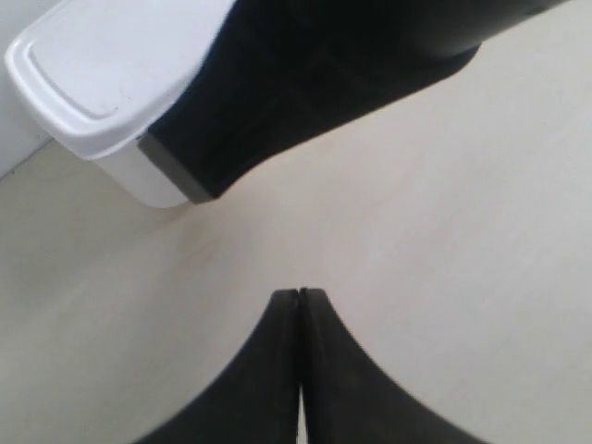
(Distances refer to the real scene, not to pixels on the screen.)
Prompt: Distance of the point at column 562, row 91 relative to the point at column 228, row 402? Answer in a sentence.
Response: As the crow flies, the point at column 228, row 402 to the point at column 562, row 91 is 20.7 cm.

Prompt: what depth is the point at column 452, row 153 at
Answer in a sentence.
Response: The distance between the lens and the point at column 452, row 153 is 20.4 cm.

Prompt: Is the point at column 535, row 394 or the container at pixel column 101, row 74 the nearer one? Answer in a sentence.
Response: In this photo, of the point at column 535, row 394 and the container at pixel column 101, row 74, the one closer to the camera is the point at column 535, row 394.

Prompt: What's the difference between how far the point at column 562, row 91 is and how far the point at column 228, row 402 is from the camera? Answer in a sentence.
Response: The additional distance from the camera to the point at column 562, row 91, beyond the point at column 228, row 402, is 13.9 cm.

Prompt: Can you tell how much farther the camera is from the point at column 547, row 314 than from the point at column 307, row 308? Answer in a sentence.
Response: With the point at column 307, row 308 set to zero depth, the point at column 547, row 314 sits at 5.5 cm.

